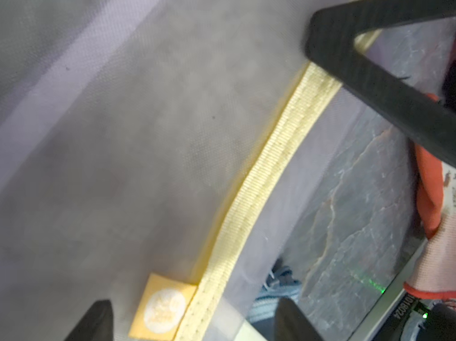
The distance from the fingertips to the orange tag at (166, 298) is 0.03m.
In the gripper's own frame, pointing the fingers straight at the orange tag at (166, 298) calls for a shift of 0.01m left and 0.02m down.
